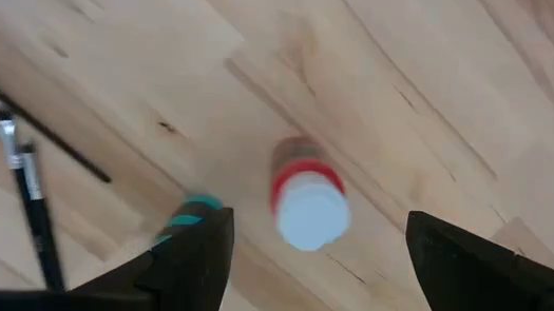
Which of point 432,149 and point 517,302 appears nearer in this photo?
point 517,302

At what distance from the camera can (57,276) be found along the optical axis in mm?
236

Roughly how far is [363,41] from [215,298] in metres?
0.174

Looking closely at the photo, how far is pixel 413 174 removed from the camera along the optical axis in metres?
0.224

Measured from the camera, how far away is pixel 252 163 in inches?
8.79

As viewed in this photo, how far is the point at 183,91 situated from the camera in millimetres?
214

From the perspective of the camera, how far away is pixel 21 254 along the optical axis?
0.235 meters

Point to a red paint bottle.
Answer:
[310,199]

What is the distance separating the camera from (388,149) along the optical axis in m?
0.221

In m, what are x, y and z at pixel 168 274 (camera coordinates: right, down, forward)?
(-0.021, 0.023, 0.065)

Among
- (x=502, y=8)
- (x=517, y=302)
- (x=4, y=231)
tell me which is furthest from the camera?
(x=4, y=231)

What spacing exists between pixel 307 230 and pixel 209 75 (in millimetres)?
127

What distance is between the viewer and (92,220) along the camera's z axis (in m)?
0.231

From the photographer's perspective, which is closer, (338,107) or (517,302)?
(517,302)

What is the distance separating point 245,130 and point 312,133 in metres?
0.043

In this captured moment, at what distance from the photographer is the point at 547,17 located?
0.205 meters

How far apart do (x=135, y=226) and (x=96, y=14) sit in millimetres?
133

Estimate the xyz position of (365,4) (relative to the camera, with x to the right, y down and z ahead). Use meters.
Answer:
(0.053, -0.090, 0.204)
